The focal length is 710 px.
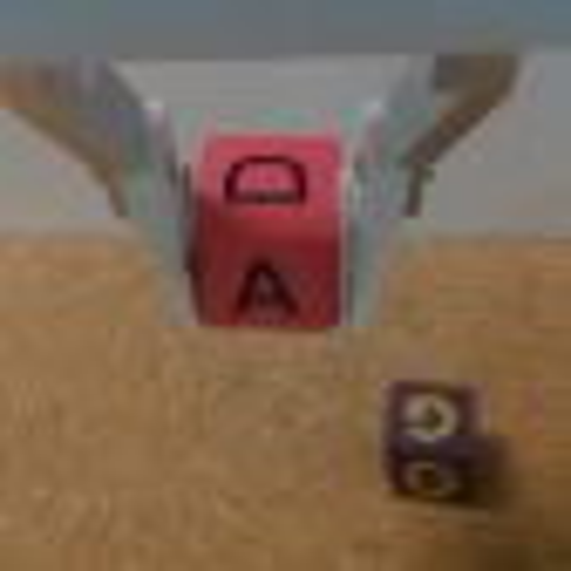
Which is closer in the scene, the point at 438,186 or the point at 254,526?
the point at 254,526

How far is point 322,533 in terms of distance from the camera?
11.21 inches

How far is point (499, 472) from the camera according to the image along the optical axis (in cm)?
29.5

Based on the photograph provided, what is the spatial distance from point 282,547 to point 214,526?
3.0 centimetres

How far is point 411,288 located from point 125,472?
16.9cm

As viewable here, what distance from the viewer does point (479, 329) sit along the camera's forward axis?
1.148 feet

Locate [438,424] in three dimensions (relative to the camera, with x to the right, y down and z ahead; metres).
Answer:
(0.056, 0.053, 0.276)

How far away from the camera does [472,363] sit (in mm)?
336

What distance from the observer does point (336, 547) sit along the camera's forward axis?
280 millimetres

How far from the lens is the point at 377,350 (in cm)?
35.0

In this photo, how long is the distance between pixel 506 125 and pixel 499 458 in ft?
0.550

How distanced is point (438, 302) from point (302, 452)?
11.0cm

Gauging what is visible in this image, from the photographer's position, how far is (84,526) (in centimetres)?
30.2

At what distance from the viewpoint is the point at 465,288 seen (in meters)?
0.371

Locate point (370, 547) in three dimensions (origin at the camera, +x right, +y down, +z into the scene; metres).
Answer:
(0.030, 0.101, 0.278)

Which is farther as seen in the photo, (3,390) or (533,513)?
(3,390)

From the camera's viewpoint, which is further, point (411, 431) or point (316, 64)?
point (316, 64)

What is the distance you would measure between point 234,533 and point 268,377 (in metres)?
0.081

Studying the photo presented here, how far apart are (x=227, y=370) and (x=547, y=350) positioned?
152mm

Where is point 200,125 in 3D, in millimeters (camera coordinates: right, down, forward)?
(-54, -94, 419)

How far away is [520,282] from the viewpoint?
14.52 inches
